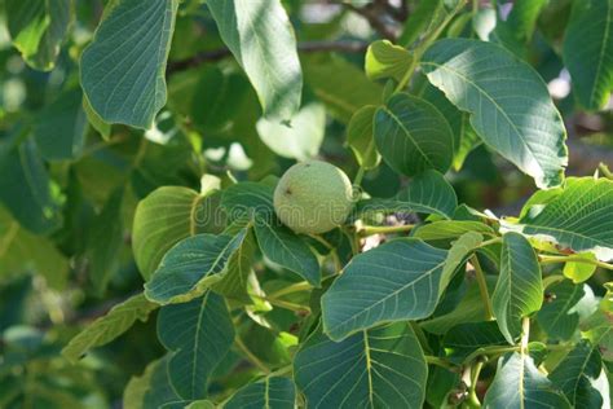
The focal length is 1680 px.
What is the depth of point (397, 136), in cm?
97.0
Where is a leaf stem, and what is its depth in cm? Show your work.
Position in the image: (483, 287)
Edges: (473, 254), (490, 320)
Size in the image = √((490 − 473)² + (320 − 254)²) = 68 px
True size ≈ 3.7 cm
Depth = focal length × true size / size in the image = 1680 × 3.7 / 68 = 91.4 cm
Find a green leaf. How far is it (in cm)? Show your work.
Position in the image: (502, 104)
Edges: (440, 40), (563, 176)
Size in the image = √((563 − 440)² + (176 − 40)²) = 183 px
True size ≈ 10.1 cm
Depth = focal length × true size / size in the image = 1680 × 10.1 / 183 = 92.7 cm
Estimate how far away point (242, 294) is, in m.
0.952
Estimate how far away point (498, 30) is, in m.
1.072
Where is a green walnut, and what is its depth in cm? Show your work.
Position in the image: (313, 197)
Edges: (274, 207), (351, 188)
Size in the image = √((351 − 274)² + (207 − 188)²) = 79 px
True size ≈ 4.3 cm
Depth = focal length × true size / size in the image = 1680 × 4.3 / 79 = 91.4 cm
